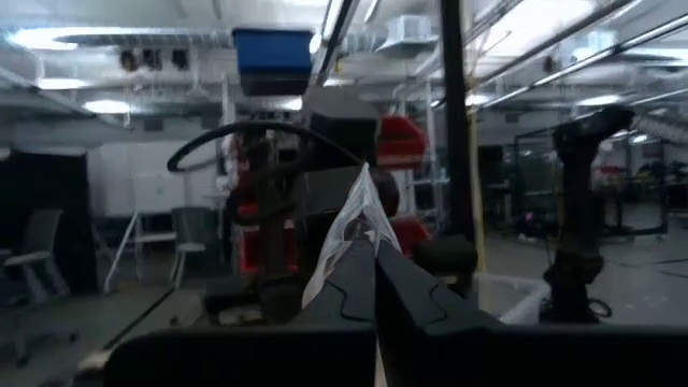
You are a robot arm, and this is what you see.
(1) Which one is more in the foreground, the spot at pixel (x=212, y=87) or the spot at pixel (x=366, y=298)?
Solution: The spot at pixel (x=366, y=298)
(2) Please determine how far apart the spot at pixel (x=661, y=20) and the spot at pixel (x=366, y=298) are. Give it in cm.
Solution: 535 cm
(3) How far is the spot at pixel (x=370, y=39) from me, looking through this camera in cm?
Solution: 382 cm
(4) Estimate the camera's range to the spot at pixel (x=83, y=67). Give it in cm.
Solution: 409 cm
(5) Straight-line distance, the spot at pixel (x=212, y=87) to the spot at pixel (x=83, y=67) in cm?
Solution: 145 cm
